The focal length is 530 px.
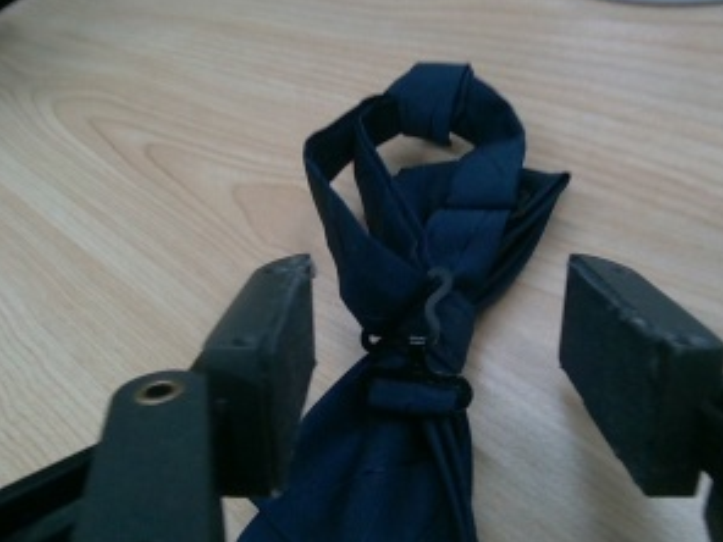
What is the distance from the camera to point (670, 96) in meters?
0.149

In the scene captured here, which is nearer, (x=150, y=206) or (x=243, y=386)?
(x=243, y=386)

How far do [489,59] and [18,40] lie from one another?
31.0cm

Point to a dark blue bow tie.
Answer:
(431, 257)

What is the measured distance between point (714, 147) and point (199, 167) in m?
0.168

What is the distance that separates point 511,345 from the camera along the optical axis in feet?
0.400

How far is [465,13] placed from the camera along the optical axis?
0.206 m

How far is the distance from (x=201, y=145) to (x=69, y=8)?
221 millimetres

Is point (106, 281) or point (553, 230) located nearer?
point (553, 230)

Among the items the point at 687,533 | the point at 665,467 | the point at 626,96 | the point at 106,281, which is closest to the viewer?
the point at 665,467

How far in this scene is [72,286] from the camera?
7.22 inches

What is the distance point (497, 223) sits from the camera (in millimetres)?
119

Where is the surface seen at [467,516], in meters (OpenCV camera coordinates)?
(0.017, 0.040, 0.085)

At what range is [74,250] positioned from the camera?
0.195m

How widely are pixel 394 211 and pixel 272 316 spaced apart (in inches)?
2.36

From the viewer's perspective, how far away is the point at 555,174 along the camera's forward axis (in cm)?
13.4

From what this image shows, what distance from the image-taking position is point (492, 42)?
0.623 ft

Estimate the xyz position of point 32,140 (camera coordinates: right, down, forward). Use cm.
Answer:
(-15.2, -6.1, 25.5)
